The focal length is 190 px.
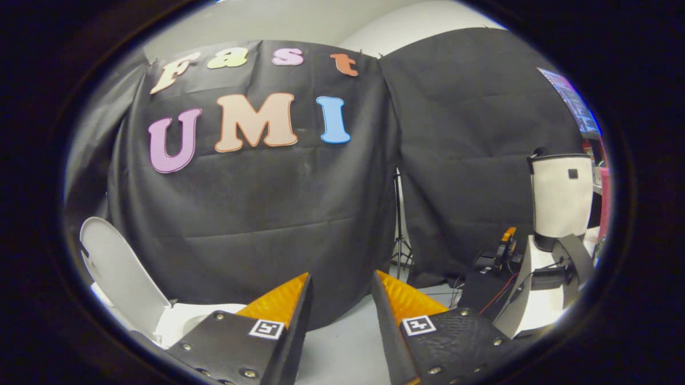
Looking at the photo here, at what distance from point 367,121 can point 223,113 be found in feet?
2.447

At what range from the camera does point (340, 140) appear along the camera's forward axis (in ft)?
3.024

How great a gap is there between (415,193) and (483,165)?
1.458ft

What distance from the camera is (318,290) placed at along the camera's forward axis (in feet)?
2.791

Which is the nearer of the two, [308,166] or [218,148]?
[218,148]

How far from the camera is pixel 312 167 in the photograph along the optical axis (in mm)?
869

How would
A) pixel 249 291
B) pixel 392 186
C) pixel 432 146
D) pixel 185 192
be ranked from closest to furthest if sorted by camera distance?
pixel 185 192, pixel 249 291, pixel 432 146, pixel 392 186

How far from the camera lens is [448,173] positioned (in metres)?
0.875

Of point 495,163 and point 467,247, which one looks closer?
point 495,163

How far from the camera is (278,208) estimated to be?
2.634 ft

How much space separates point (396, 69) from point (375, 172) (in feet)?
2.848

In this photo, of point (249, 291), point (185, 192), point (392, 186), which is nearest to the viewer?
point (185, 192)

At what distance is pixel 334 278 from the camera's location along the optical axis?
2.918 feet

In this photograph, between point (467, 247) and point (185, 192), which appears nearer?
point (185, 192)

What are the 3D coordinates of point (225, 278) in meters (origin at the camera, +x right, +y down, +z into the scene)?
(-0.564, 0.460, 0.674)

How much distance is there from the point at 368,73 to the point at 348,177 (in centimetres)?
87.6

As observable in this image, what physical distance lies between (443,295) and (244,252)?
3.860 feet

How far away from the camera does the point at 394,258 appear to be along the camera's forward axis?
44.95 inches

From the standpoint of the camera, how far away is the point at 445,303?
0.789m

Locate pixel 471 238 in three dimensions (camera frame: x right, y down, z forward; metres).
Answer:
(0.701, 0.275, 0.807)

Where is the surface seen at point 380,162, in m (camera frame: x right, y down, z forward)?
(0.215, -0.194, 1.021)

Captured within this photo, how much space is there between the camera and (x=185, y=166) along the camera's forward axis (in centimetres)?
59.3

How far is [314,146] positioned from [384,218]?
610 millimetres
